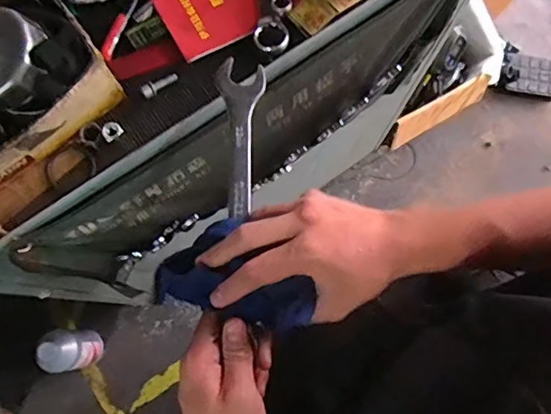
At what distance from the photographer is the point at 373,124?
104.6cm

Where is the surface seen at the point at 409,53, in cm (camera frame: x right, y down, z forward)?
(16.7, -19.1, 63.3)

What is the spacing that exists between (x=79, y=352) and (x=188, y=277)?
93.6 centimetres

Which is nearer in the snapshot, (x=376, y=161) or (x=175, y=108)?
(x=175, y=108)

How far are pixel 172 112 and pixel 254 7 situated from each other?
132 mm

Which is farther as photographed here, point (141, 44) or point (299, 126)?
point (299, 126)

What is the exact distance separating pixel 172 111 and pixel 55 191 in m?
0.132

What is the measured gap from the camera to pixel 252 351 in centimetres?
38.5

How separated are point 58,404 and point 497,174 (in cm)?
143.5

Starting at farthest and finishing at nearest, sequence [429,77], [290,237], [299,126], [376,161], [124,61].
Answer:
[376,161] > [429,77] > [299,126] > [124,61] > [290,237]

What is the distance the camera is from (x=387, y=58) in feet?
1.971

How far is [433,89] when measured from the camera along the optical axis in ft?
4.433

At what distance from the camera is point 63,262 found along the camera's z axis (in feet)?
1.829

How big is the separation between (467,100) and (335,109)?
3.051ft

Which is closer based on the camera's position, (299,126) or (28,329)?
(299,126)

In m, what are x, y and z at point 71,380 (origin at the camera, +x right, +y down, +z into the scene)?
(-0.603, 0.512, 1.504)

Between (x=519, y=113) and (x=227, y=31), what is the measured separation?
128.2cm

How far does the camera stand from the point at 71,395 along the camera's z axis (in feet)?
4.866

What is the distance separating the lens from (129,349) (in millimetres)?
1426

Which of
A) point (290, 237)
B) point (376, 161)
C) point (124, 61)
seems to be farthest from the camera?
point (376, 161)

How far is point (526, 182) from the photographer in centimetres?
149.6

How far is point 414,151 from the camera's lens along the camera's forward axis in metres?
1.515

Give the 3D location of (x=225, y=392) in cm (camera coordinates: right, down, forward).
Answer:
(-3.5, 13.1, 35.9)
